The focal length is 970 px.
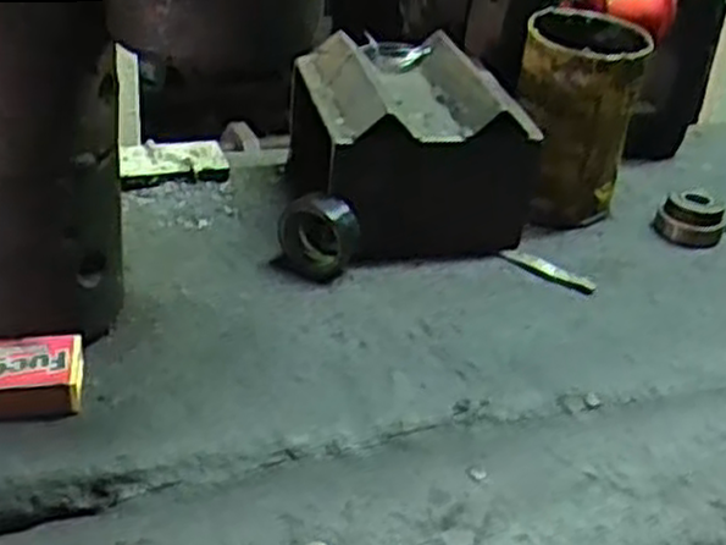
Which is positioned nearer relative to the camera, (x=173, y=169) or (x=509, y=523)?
(x=509, y=523)

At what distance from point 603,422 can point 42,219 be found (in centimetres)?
26.9

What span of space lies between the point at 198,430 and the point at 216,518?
5.3 cm

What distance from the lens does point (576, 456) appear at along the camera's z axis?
16.95 inches

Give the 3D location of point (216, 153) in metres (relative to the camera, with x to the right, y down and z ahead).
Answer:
(-0.094, -0.076, 0.619)

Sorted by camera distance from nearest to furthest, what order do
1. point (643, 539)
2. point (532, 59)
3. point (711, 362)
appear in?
point (643, 539), point (711, 362), point (532, 59)

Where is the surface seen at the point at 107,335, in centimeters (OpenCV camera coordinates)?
(-12.4, 3.1, 47.1)

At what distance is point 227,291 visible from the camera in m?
0.52

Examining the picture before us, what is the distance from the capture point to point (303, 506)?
39.0 centimetres

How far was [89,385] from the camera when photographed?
0.44m

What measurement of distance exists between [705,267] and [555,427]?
19.1 centimetres

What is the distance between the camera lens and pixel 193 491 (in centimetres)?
39.8

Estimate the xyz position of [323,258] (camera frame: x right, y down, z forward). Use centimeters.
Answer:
(-2.2, -0.8, 53.6)

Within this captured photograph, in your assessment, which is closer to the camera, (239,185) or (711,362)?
(711,362)

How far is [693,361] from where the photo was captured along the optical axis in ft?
1.65

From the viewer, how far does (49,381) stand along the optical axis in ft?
1.37

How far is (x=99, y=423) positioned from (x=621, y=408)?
239mm

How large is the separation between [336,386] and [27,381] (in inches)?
5.44

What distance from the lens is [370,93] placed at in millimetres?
529

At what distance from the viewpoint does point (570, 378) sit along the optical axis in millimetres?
477

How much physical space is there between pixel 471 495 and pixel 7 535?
18.4cm

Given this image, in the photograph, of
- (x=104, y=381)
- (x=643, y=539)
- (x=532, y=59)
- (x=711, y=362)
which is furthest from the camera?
(x=532, y=59)
